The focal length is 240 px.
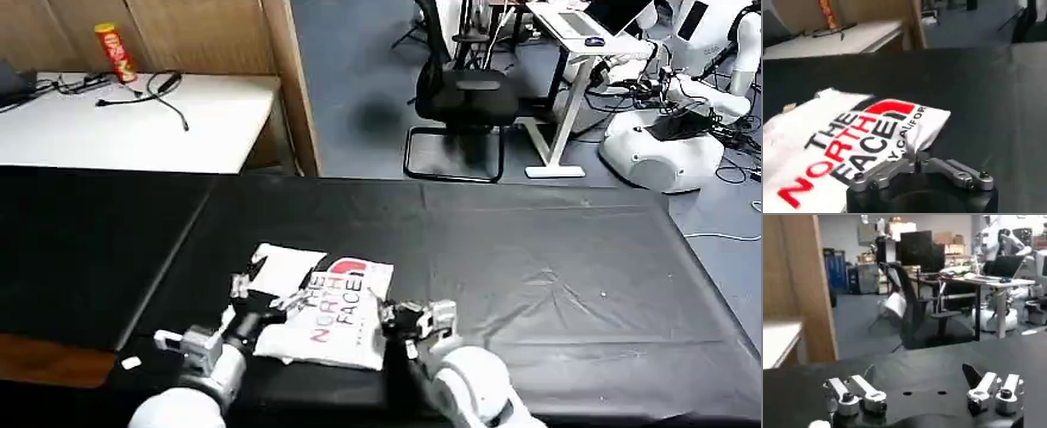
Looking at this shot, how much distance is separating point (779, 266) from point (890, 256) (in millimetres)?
2087

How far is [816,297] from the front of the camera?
3.529ft

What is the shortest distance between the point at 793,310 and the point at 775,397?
2.790 feet

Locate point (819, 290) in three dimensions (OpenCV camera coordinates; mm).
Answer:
(-372, -134, 1037)

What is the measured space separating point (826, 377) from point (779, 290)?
877 mm

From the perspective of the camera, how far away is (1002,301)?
1.836 meters

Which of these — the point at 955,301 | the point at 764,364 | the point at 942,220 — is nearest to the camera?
the point at 764,364

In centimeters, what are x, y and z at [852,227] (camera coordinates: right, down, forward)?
(-133.7, -241.3, 601.1)

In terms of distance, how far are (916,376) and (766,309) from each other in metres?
1.047

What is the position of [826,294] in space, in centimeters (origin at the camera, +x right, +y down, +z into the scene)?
(-33.6, -11.8, 103.3)

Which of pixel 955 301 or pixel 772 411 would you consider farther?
pixel 955 301

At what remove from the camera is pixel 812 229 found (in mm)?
948

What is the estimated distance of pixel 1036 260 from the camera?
1.946 meters

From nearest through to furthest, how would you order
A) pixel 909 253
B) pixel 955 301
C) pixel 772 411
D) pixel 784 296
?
pixel 772 411 → pixel 784 296 → pixel 909 253 → pixel 955 301

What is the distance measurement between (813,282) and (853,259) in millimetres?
5398

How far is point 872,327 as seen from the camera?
144.90 inches

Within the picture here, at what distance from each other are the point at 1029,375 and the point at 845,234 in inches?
247.54

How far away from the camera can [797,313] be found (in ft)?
4.017

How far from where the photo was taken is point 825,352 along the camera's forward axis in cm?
114.8

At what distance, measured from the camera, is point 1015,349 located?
60.9 cm

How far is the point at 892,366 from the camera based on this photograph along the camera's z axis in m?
0.580

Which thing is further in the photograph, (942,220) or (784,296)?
(942,220)

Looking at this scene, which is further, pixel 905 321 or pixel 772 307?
pixel 905 321
